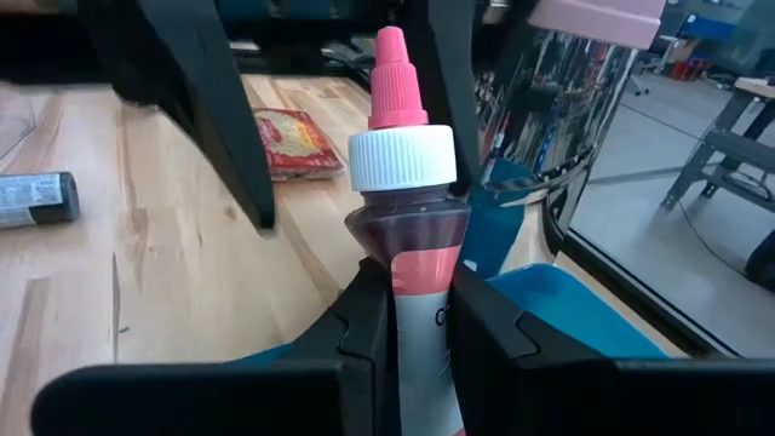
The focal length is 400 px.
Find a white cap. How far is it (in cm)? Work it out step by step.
Position in the image: (402, 156)
Opposite edges: (349, 163), (455, 152)
Apparent span = sqrt((455 - 349)**2 + (163 - 152)**2) = 107 px
Real span ~ 2.5 cm
Depth = focal length * real span / apparent span = 400 * 2.5 / 107 = 9.3 cm
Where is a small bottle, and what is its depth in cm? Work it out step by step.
Position in the image: (39, 195)
Opposite edges: (37, 175), (40, 224)
Apparent span = sqrt((40 - 37)**2 + (224 - 175)**2) = 49 px
Real span ~ 3.4 cm
Depth = focal length * real span / apparent span = 400 * 3.4 / 49 = 27.8 cm
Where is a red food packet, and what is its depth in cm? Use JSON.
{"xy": [299, 153], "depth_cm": 40.1}
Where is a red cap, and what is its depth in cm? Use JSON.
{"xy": [396, 103], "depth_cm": 9.2}
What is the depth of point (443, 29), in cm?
11.6
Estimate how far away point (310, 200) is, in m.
0.367
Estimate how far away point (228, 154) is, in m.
0.085
